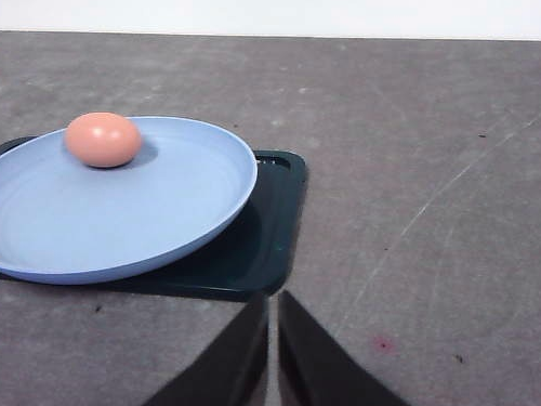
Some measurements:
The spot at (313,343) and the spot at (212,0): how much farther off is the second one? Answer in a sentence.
Relative to the camera, the spot at (212,0) is deeper than the spot at (313,343) by 59.3 cm.

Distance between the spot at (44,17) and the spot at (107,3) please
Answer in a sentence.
The spot at (44,17) and the spot at (107,3) sit about 10.7 cm from each other.

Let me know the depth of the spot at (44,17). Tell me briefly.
The depth at the spot at (44,17) is 73.9 cm.

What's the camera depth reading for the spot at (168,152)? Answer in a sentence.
The z-distance from the camera to the spot at (168,152) is 40.5 cm.

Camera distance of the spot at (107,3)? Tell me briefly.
The spot at (107,3) is at a depth of 71.3 cm.

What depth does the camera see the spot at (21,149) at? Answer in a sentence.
The range from the camera to the spot at (21,149) is 37.6 cm.

